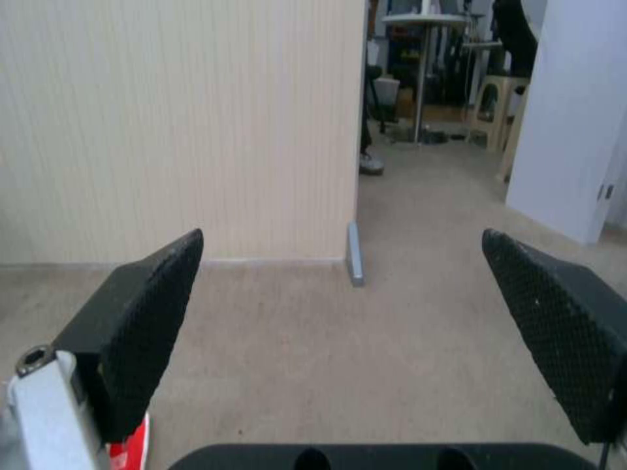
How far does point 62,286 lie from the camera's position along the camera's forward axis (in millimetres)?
936

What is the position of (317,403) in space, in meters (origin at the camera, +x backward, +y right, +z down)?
(-0.637, 0.007, 0.255)

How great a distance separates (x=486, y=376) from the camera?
701mm

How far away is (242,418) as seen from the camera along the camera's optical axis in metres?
0.608

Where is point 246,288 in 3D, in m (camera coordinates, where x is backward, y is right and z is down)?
(-0.952, -0.202, 0.122)

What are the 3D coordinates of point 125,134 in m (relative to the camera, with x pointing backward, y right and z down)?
(-0.900, -0.536, -0.213)

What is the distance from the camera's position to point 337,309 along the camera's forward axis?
88.2 cm

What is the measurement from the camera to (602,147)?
3.817 feet

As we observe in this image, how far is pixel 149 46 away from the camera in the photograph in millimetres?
824

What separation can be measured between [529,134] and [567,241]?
0.389m

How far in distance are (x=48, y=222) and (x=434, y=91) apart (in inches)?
188.55

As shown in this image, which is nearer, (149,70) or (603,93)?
(149,70)

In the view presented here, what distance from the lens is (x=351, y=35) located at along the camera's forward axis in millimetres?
849

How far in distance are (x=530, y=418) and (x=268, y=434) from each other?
20.05 inches

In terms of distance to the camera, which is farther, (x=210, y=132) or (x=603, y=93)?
(x=603, y=93)

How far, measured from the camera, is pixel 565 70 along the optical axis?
4.163 feet

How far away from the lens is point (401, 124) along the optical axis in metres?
3.098

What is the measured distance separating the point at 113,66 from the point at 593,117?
162.2 cm

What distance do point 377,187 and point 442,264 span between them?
66.1 centimetres

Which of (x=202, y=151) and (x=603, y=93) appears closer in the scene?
(x=202, y=151)

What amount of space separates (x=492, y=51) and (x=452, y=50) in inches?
29.11
